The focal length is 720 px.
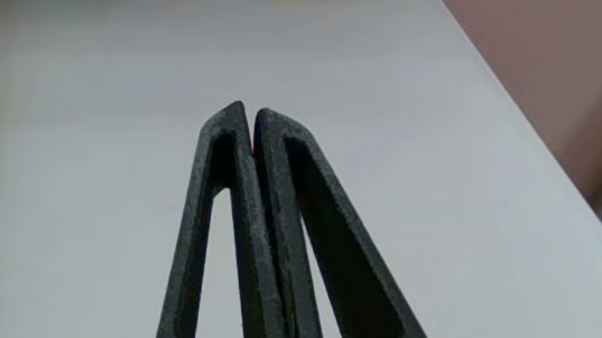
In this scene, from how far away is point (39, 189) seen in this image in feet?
1.27

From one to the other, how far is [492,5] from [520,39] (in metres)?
0.07

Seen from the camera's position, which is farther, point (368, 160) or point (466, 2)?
point (466, 2)

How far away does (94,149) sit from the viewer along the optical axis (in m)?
0.42

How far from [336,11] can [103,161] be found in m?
0.24

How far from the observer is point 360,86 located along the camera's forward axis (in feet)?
1.67

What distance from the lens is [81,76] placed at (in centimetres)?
46.0

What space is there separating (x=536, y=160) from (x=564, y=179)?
20 millimetres

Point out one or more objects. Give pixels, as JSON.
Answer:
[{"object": "counter", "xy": [382, 226]}]

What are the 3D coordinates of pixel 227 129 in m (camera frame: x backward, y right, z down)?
(-0.125, -0.013, -0.007)

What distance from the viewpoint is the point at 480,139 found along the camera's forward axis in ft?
1.61

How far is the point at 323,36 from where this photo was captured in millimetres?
545

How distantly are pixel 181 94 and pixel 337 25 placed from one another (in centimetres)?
15.3

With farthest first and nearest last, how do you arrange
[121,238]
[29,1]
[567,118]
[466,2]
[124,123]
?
1. [567,118]
2. [466,2]
3. [29,1]
4. [124,123]
5. [121,238]

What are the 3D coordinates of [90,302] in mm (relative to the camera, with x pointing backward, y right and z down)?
(-344, -103, 65)

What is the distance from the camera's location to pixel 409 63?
538 millimetres

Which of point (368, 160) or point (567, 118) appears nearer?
point (368, 160)

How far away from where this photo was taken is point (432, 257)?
0.41 m
